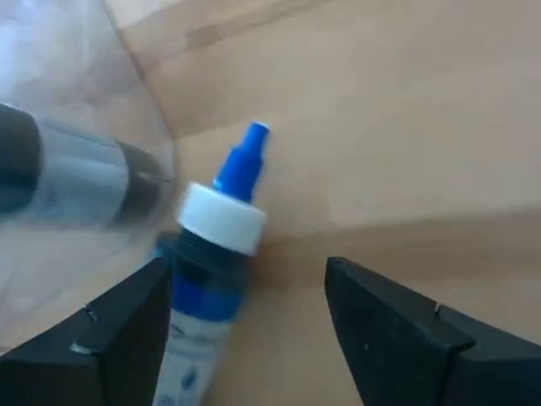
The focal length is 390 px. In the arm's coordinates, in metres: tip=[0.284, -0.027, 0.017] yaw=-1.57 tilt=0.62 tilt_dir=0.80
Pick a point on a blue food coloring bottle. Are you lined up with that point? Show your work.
Blue food coloring bottle: pixel (203, 280)
Where the gripper would land if it went straight down: (290, 270)
Gap right in the image ≈ -0.019 m
Gap up in the image ≈ -0.001 m
Image right, in the arm's axes = (cos(yaw), sin(yaw)) = (cos(-1.57), sin(-1.57)) = (0.001, -1.000)
Image up, in the arm's axes = (-sin(yaw), cos(yaw)) = (1.000, 0.001)
Move = gap right × image right + gap up × image up = -0.019 × (0.001, -1.000) + (-0.001) × (1.000, 0.001) = (-0.001, 0.019) m
Target = tip + move = (0.284, -0.027) + (-0.001, 0.019) = (0.283, -0.008) m
Distance to move = √((-0.001)² + 0.019²) = 0.019 m
Lined up (within 0.02 m)? 0.019 < 0.02, so yes
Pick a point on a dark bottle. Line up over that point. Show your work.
Dark bottle: pixel (20, 167)
Where the gripper would land if it went straight down: (290, 270)
Gap right in the image ≈ -0.059 m
Gap up in the image ≈ 0.032 m
Image right, in the arm's axes = (cos(yaw), sin(yaw)) = (cos(-1.57), sin(-1.57)) = (0.001, -1.000)
Image up, in the arm's axes = (-sin(yaw), cos(yaw)) = (1.000, 0.001)
Move = gap right × image right + gap up × image up = -0.059 × (0.001, -1.000) + 0.032 × (1.000, 0.001) = (0.032, 0.059) m
Target = tip + move = (0.284, -0.027) + (0.032, 0.059) = (0.316, 0.032) m
Distance to move = √(0.032² + 0.059²) = 0.067 m
Lined up to begin with (within 0.02 m)? 0.067 ≥ 0.02, so no
